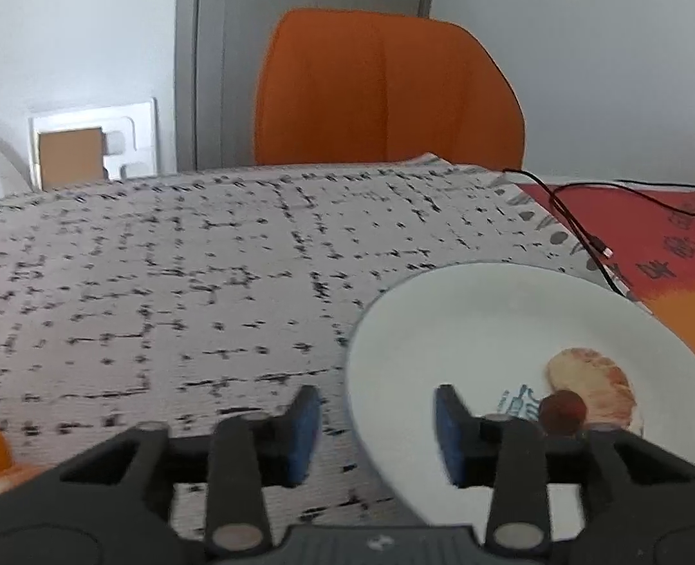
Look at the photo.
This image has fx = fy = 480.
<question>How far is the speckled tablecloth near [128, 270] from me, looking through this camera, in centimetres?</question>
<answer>30.4 cm</answer>
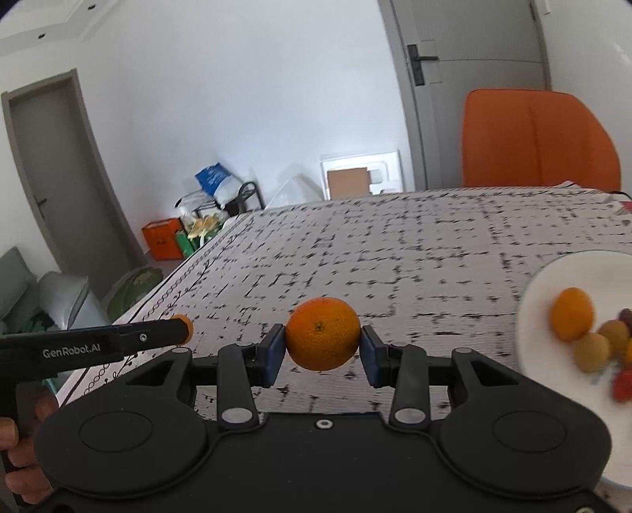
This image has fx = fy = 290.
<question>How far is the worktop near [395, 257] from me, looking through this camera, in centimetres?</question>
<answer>30.6 cm</answer>
